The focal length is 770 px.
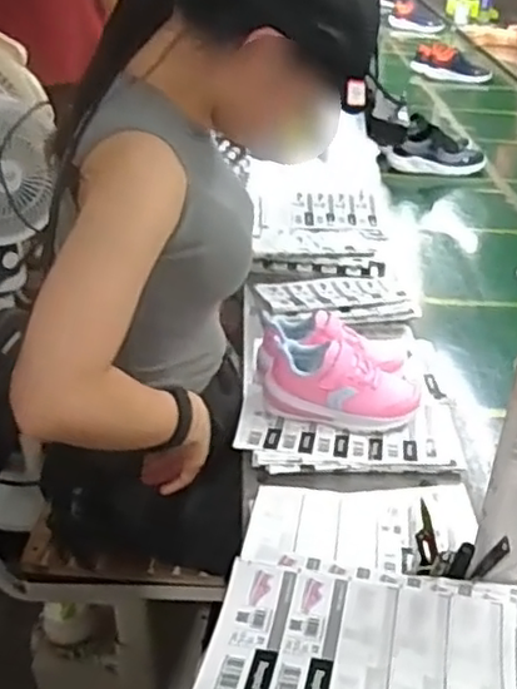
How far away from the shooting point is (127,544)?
105.3cm

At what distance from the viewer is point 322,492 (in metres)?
0.88

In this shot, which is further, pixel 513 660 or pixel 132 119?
pixel 132 119

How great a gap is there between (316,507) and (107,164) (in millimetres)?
414

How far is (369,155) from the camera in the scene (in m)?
2.21

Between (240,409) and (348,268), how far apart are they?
439mm

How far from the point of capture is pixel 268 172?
5.475 ft

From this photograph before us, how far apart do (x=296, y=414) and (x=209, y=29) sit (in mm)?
459

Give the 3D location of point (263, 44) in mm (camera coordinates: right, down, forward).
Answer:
(8, -295, 801)

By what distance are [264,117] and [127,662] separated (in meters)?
0.79

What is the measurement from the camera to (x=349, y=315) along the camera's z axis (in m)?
1.23

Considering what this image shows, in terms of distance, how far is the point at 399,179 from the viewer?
1.98 m

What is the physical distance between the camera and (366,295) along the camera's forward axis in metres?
1.26

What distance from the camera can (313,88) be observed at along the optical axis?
2.778ft

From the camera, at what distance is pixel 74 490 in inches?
40.58

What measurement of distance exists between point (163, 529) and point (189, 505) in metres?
0.07

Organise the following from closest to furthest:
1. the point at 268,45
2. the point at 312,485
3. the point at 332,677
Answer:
the point at 332,677, the point at 268,45, the point at 312,485

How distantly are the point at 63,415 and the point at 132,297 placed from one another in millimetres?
129

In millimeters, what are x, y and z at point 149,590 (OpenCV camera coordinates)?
(-149, 342, 1065)

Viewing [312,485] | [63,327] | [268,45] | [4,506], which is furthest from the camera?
[4,506]

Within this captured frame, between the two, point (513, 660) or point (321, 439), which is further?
point (321, 439)

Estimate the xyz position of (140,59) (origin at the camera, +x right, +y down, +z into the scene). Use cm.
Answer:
(-11.8, -29.3, 85.4)

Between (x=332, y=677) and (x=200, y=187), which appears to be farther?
(x=200, y=187)
